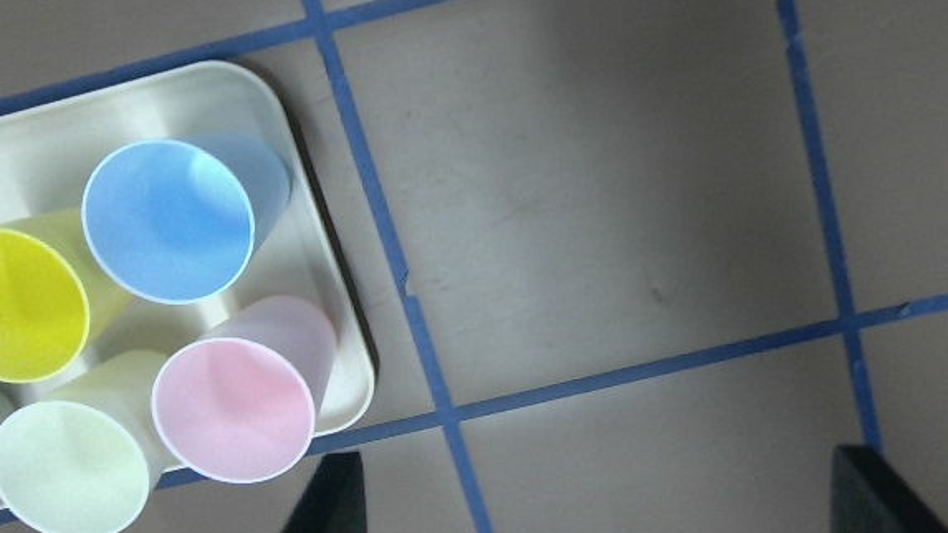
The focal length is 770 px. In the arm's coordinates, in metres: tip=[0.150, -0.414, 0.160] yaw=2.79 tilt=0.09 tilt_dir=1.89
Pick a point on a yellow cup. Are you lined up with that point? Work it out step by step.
Yellow cup: at (60, 302)
Going straight down, the gripper lands at: (536, 224)
Offset right in the image ≈ -0.225 m
Offset up in the image ≈ -0.027 m
Image right, in the arm's axes = (cos(yaw), sin(yaw)) = (cos(2.79), sin(2.79)) = (-0.939, 0.344)
Image up, in the arm's axes = (-sin(yaw), cos(yaw)) = (-0.344, -0.939)
Move = offset right · image right + offset up · image up = -0.225 · (-0.939, 0.344) + (-0.027) · (-0.344, -0.939) = (0.221, -0.052) m
Target = tip + move = (0.150, -0.414) + (0.221, -0.052) = (0.371, -0.466) m
Distance to move = √(0.221² + (-0.052)²) = 0.227 m
Lined up (within 0.02 m)? 0.227 ≥ 0.02, so no
